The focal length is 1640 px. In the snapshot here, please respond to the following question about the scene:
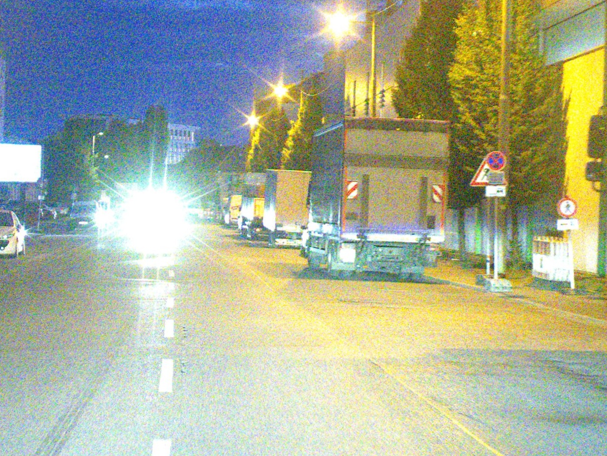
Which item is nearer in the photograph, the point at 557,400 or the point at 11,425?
the point at 11,425

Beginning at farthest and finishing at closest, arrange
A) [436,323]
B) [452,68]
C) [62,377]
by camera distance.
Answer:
[452,68] > [436,323] > [62,377]

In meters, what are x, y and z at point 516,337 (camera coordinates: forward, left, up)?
(20.27, -2.63, -1.35)

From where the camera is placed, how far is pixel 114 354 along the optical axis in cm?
1707

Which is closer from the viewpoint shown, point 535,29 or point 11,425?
point 11,425

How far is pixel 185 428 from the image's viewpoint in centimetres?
1164

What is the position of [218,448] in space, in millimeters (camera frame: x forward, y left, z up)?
(10728, 561, -1436)

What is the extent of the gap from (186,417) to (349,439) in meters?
1.62

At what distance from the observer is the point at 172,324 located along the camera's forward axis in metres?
21.6

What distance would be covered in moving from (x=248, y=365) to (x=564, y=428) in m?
5.06

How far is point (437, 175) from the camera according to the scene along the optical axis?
129ft

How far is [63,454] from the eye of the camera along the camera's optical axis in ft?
34.0

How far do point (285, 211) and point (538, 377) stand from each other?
180ft

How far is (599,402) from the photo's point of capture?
13671 millimetres

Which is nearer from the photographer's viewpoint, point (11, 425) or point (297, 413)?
point (11, 425)

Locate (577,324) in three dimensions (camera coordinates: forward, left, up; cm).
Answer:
(2359, -394, -138)

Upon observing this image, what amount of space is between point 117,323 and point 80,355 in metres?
4.52

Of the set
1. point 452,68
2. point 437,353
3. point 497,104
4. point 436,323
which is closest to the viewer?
point 437,353

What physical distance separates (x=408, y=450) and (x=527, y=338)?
9797mm

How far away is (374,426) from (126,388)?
3046 mm

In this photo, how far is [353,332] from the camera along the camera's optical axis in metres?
20.5

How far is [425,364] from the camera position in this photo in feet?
54.2

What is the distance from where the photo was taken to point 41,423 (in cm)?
1177
